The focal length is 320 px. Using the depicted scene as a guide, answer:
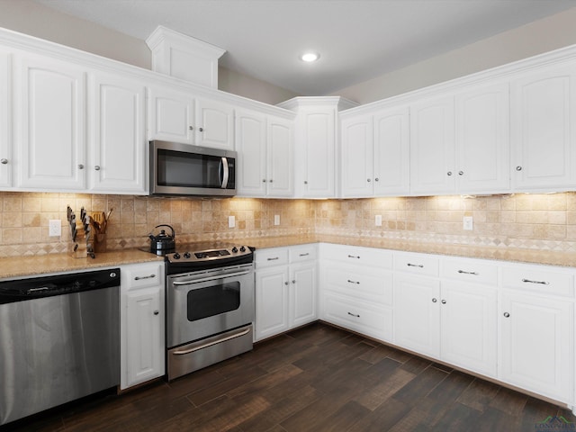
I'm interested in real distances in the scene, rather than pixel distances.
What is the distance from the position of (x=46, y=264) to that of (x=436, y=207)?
3.30 m

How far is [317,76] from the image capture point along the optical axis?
3.78 m

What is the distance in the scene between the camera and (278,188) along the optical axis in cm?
357

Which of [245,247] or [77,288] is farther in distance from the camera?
[245,247]

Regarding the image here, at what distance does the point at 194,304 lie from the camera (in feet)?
8.39

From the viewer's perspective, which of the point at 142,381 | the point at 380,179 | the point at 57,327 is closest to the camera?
the point at 57,327

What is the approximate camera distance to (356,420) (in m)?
1.99

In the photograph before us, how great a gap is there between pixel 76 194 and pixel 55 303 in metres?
0.94

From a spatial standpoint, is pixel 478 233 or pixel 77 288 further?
pixel 478 233

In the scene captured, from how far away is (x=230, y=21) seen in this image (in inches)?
104

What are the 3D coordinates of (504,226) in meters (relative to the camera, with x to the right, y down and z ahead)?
(1.90, 0.09, 2.84)

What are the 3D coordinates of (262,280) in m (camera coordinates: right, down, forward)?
(-0.24, 0.61, 3.08)

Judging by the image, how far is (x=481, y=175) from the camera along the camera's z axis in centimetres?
269

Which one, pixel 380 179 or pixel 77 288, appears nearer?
pixel 77 288

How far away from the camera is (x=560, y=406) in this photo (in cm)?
211

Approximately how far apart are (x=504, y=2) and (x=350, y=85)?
6.00ft

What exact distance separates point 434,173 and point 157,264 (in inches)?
98.4

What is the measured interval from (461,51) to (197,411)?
379cm

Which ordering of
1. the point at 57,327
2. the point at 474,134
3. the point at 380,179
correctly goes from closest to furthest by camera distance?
the point at 57,327 < the point at 474,134 < the point at 380,179

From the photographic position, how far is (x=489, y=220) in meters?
2.93

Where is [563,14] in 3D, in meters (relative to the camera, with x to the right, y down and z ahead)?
(2.17, -1.59, 2.55)

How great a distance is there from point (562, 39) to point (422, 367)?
9.37ft

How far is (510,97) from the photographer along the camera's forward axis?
2.53 m
